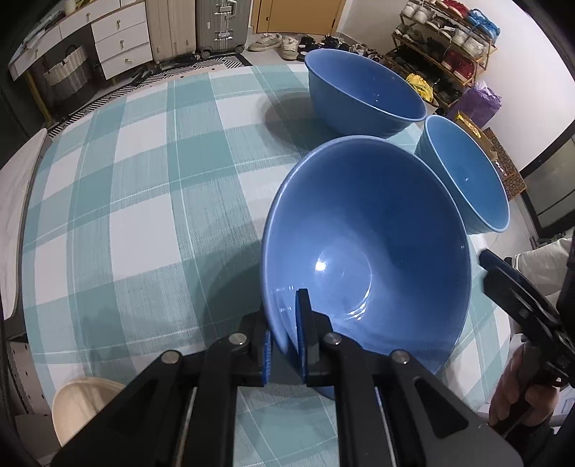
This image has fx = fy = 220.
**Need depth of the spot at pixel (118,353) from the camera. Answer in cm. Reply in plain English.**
From the lens, the spot at pixel (118,353) is about 13.5 centimetres away.

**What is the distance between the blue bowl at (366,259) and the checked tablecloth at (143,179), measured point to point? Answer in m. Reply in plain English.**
The distance of the blue bowl at (366,259) from the checked tablecloth at (143,179) is about 0.238 metres.

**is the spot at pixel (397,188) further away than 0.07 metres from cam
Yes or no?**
Yes.

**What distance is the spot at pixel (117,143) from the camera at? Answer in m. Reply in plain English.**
From the lens, the spot at pixel (117,143) is about 0.209 metres away.

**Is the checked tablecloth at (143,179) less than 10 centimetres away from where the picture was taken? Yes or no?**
No.

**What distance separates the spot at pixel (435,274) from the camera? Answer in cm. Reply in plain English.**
Relative to the camera, the spot at pixel (435,274) sits at a depth of 15.1 centimetres.

